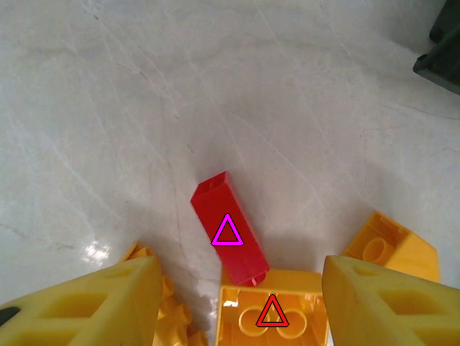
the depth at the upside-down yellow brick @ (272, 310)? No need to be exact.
~5 inches
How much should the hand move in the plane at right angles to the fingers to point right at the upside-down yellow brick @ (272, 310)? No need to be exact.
right by 1 inch / down by 2 inches
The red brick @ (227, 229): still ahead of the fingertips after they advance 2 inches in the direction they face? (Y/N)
N
